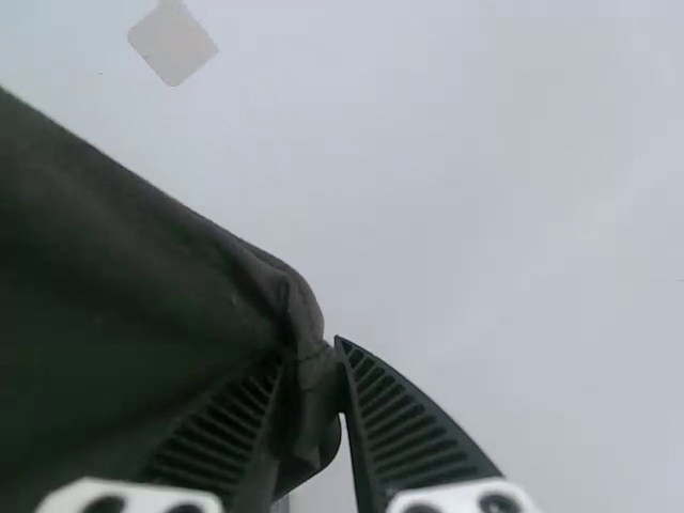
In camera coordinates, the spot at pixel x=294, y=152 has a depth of 19.5 inches.
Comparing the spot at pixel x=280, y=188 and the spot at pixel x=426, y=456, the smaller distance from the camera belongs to the spot at pixel x=426, y=456.
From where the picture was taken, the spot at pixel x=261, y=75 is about 18.6 inches away.
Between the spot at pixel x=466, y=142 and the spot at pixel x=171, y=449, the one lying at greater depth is the spot at pixel x=466, y=142.
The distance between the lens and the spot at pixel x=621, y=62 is 18.6 inches.
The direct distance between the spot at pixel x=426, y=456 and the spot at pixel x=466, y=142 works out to 17.6 inches.
